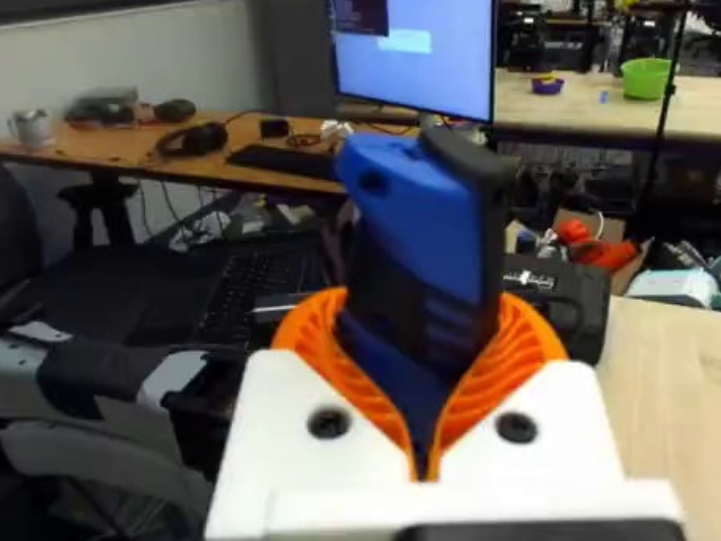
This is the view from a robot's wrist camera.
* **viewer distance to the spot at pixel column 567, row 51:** 470 centimetres
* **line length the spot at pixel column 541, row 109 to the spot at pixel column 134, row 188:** 165 centimetres
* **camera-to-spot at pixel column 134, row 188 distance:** 208 centimetres
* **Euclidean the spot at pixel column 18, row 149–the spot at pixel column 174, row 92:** 112 centimetres
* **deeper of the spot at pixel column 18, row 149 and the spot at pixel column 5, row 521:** The spot at pixel column 18, row 149
